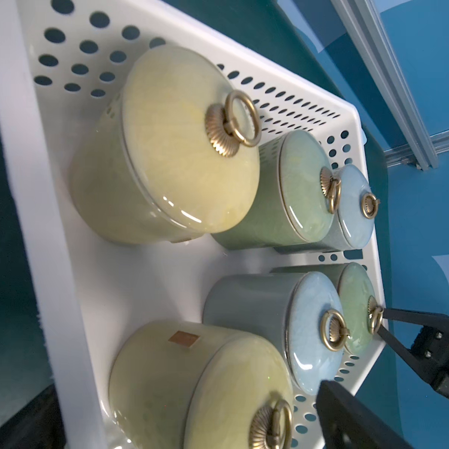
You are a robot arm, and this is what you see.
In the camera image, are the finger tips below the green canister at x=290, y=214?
yes

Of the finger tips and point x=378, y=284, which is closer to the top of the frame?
point x=378, y=284

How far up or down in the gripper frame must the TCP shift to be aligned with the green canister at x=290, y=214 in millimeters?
29 mm up

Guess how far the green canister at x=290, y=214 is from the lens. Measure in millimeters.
165 mm

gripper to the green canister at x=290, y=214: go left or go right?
right

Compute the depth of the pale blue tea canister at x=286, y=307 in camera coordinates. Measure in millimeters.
160 mm

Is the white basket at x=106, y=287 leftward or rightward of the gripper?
left

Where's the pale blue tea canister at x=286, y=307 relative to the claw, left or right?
right

